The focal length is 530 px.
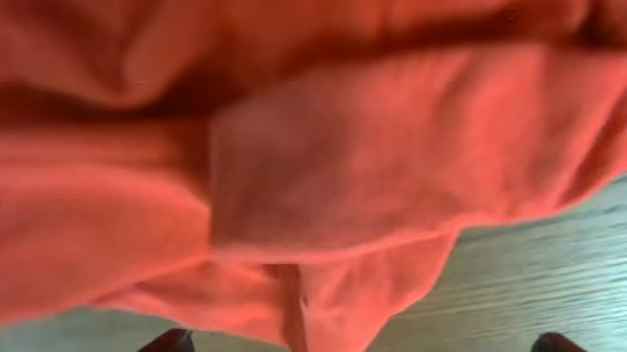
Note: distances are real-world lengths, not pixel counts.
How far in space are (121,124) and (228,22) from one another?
0.175 ft

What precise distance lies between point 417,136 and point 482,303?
7.4 centimetres

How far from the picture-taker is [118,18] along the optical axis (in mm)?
185

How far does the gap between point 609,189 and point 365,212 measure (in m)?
0.088

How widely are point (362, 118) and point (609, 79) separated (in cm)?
8.1

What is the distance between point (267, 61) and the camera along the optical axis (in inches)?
7.14

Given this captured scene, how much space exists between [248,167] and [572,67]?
11.0 centimetres

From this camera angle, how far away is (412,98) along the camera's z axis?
0.169 meters

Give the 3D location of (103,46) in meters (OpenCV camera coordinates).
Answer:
(-0.072, -0.045, 0.189)

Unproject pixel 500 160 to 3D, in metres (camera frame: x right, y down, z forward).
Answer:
(0.062, -0.005, 0.170)

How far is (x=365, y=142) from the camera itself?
17.1 cm

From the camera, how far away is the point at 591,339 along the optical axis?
19.4 centimetres

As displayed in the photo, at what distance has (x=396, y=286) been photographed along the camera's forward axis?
19.0cm

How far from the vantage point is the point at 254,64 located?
0.182 m

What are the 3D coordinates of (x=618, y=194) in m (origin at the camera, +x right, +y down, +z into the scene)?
(0.108, 0.007, 0.177)

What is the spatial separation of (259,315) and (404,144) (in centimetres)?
9.2

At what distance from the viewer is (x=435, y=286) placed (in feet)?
0.648

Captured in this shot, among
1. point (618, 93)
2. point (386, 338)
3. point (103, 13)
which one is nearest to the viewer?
point (618, 93)

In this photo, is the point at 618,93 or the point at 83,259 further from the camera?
the point at 83,259

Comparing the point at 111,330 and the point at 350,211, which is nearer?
the point at 350,211

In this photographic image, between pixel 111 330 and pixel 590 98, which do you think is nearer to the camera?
pixel 590 98

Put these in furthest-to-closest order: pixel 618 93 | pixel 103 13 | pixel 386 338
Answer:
1. pixel 386 338
2. pixel 103 13
3. pixel 618 93

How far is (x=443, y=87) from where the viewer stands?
168 millimetres
